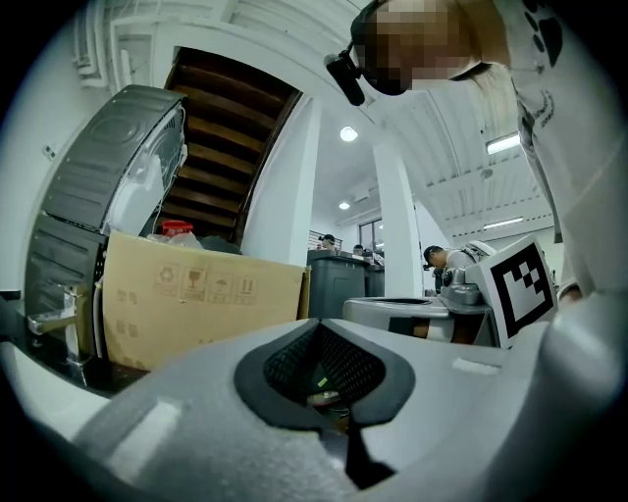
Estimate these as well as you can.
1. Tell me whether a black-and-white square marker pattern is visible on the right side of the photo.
Yes, a black-and-white square marker is visible on the right.
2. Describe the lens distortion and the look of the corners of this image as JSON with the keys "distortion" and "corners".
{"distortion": "strong fisheye curvature", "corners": "dark"}
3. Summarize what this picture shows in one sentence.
A wide-angle view from a gripper shows an indoor space with white walls, a cardboard box on the left, the underside of a wooden staircase, and people, one of them leaning in close at the upper right with a blurred face.
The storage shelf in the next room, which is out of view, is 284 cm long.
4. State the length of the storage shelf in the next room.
284 cm
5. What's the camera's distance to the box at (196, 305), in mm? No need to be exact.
256mm.
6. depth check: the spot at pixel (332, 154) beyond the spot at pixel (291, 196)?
Yes.
